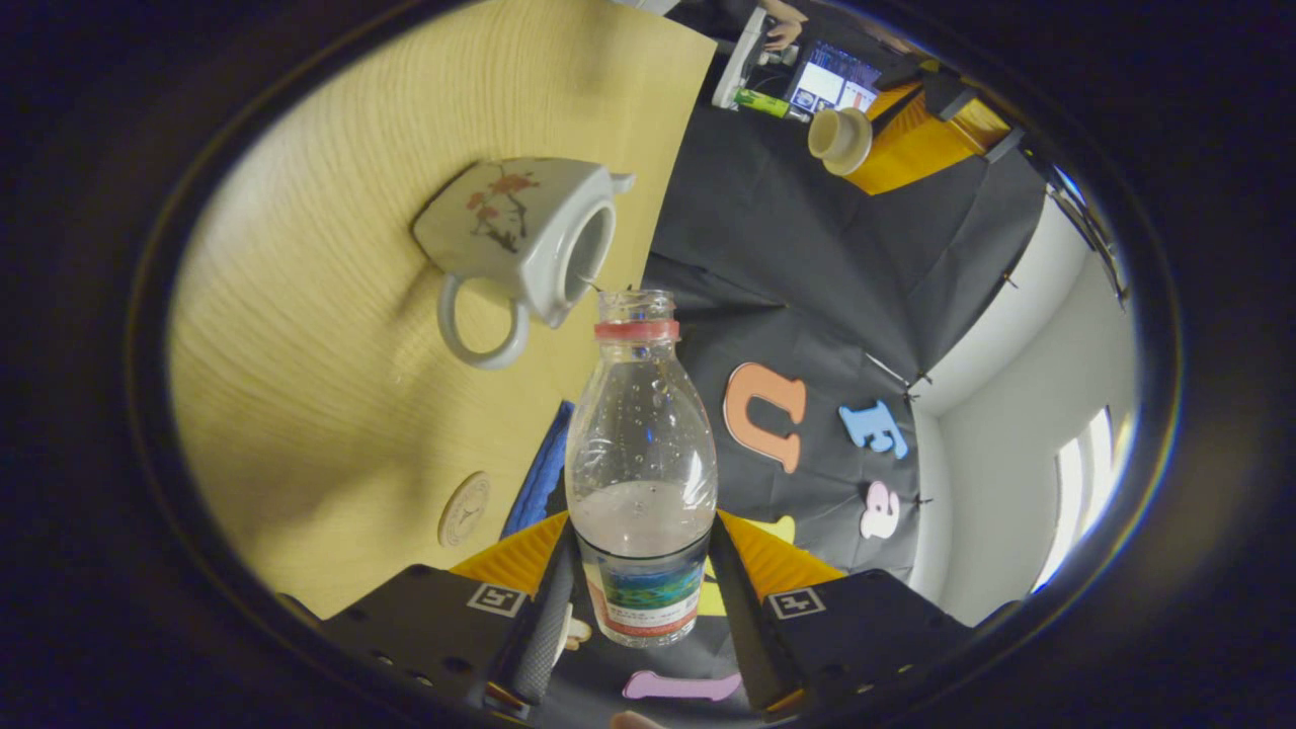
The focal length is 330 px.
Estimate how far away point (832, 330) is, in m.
1.200
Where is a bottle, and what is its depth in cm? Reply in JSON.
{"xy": [641, 447], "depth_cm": 10.2}
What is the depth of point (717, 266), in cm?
109.6
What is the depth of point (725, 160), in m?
0.885
